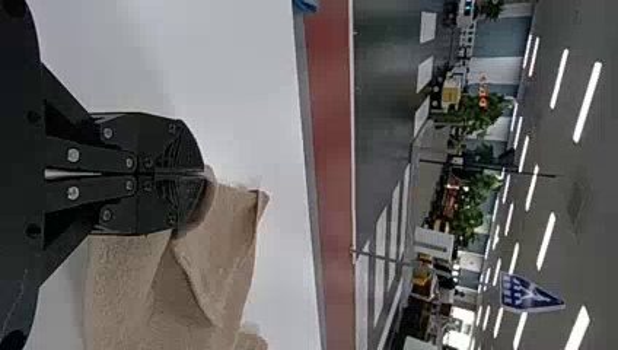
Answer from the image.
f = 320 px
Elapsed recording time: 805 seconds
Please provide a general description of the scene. The image, which appears rotated sideways, shows a black robotic gripper above a white surface, where it meets a piece of brown cloth. Beyond the surface is a large indoor space with a dark floor bearing white markings, green plants and assorted equipment. Rows of bright linear lights run across the grey ceiling.
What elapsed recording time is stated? The stated elapsed recording time is 805 seconds.
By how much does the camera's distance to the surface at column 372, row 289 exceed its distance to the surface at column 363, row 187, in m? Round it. By about 1.1 m.
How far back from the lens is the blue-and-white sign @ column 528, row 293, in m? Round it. 2.8 m.
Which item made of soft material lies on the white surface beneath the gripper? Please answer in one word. Cloth
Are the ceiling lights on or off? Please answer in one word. On
